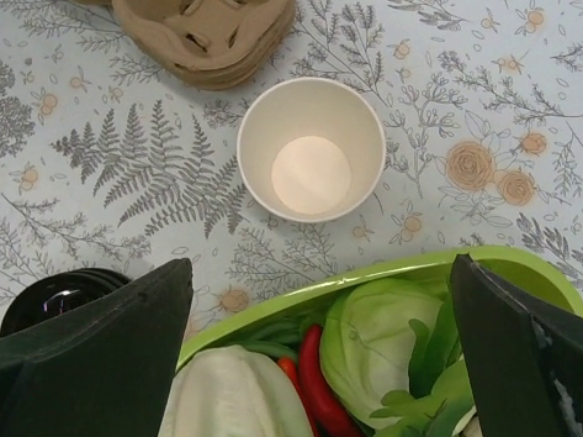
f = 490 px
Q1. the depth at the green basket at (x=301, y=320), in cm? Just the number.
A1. 31.7

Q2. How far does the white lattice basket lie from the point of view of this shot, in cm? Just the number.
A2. No white lattice basket visible.

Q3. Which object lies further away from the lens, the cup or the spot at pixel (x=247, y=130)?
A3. cup

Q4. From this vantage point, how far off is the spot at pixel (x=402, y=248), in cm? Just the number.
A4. 36.7

